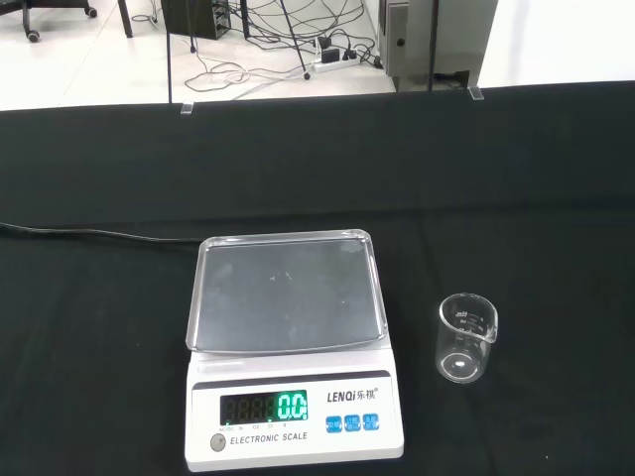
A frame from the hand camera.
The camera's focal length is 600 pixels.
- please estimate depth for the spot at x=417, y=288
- 0.70m
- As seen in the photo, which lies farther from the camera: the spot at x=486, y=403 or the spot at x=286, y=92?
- the spot at x=286, y=92
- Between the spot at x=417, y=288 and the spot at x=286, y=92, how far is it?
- 1.98m
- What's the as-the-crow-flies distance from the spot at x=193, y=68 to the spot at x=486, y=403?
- 2.43m
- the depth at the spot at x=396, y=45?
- 2.24m
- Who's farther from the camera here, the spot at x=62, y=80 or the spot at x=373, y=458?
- the spot at x=62, y=80
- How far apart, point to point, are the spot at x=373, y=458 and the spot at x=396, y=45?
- 1.96m
